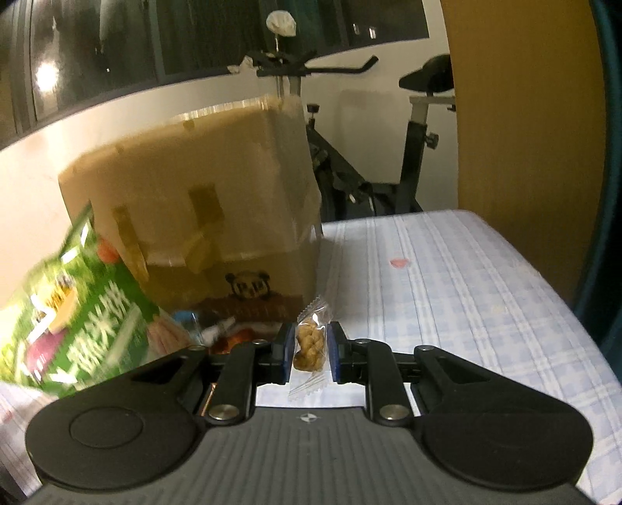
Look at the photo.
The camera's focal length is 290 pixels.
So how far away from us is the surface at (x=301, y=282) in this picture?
About 0.284 m.
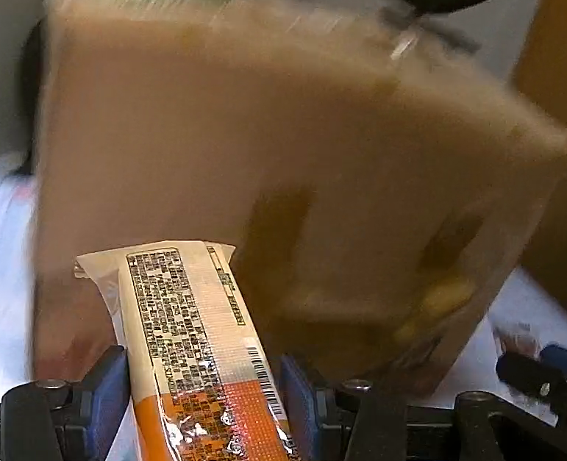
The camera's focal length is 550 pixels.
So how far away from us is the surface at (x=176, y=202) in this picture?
About 0.220 m.
